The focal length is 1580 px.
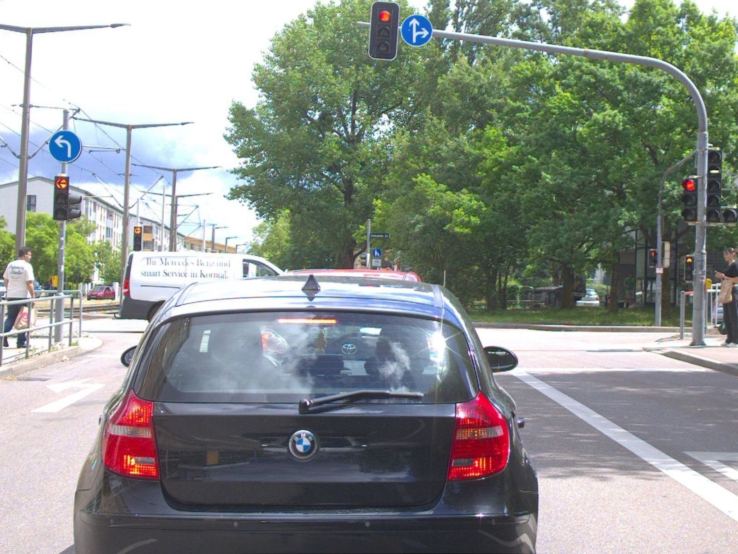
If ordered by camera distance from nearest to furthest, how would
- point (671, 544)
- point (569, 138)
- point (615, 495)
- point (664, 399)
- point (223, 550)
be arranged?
point (223, 550) < point (671, 544) < point (615, 495) < point (664, 399) < point (569, 138)

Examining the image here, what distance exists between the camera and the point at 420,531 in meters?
5.33

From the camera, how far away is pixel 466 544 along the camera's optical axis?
17.6ft

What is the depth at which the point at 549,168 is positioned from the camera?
204 ft

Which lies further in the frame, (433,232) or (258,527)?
(433,232)

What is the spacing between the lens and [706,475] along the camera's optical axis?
11.5 meters

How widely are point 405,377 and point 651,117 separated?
173ft

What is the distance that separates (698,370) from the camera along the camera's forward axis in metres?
23.2

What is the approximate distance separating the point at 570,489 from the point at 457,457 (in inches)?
212

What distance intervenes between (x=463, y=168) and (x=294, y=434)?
66413 mm

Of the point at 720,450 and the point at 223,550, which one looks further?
the point at 720,450

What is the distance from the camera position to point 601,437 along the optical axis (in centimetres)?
1403

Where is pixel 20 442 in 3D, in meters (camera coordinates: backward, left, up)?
(-13.02, 2.85, -1.35)

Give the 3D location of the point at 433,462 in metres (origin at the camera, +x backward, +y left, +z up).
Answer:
(-5.38, -0.22, -0.63)

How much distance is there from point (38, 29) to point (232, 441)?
4955cm

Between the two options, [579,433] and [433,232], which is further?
[433,232]

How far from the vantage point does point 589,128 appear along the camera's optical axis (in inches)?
2321

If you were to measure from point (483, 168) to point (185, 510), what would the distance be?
62.3 m

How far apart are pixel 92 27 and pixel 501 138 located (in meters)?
19.9

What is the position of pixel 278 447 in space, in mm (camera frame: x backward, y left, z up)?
(-5319, 305, -569)

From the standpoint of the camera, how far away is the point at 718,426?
15.2 m

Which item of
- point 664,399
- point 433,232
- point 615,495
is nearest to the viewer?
point 615,495

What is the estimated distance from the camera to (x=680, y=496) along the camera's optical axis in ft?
34.2
